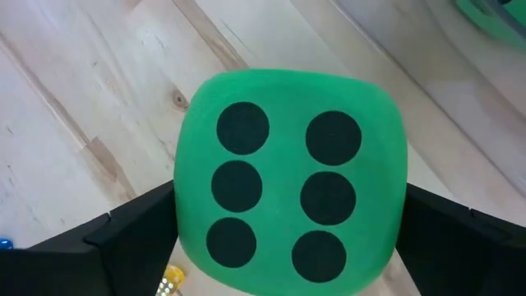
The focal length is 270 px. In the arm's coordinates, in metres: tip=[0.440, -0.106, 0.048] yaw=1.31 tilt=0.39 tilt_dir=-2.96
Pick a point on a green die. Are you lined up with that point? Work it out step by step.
Green die: at (291, 173)
Spot straight below the gripper: (286, 193)
Gap right in the picture ≈ 0.003 m
Gap up in the picture ≈ 0.011 m
Picture right, in the arm's axes = (cos(yaw), sin(yaw)) = (cos(1.31), sin(1.31)) = (0.258, 0.966)
Picture up, in the arm's axes = (-sin(yaw), cos(yaw)) = (-0.966, 0.258)
Move = gap right * picture right + gap up * picture up = 0.003 * (0.258, 0.966) + 0.011 * (-0.966, 0.258) = (-0.010, 0.006) m
New position = tip + move = (0.440, -0.106) + (-0.010, 0.006) = (0.430, -0.100) m
Distance to move = sqrt((-0.010)^2 + 0.006^2) = 0.012 m
Lined up (within 0.02 m)? 0.012 < 0.02, so yes
